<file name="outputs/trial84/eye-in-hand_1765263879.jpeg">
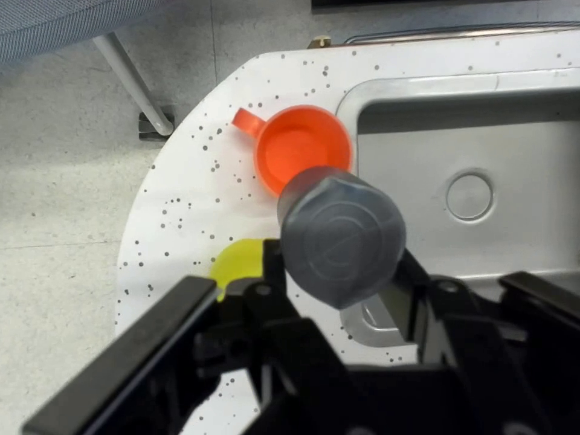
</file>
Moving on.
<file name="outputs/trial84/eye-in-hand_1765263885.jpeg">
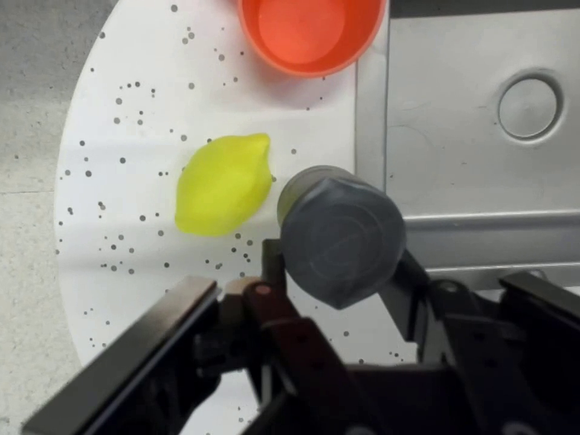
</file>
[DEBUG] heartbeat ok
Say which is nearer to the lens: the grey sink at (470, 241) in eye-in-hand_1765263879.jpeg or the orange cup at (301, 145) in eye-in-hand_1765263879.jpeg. orange cup
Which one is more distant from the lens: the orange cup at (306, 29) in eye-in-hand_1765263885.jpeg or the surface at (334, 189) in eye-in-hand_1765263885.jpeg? orange cup at (306, 29) in eye-in-hand_1765263885.jpeg
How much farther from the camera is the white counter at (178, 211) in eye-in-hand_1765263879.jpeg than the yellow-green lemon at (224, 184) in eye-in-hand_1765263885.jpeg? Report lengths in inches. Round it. 4
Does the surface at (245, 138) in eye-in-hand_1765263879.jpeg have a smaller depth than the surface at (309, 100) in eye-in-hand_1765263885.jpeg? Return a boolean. false
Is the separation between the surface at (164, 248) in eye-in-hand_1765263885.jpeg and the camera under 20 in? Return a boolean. true
